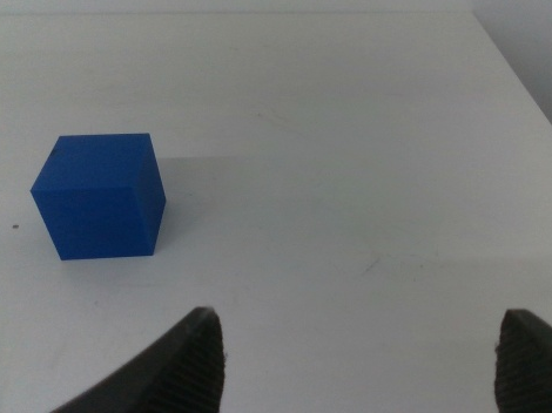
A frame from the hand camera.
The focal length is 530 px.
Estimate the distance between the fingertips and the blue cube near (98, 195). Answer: 0.20m.
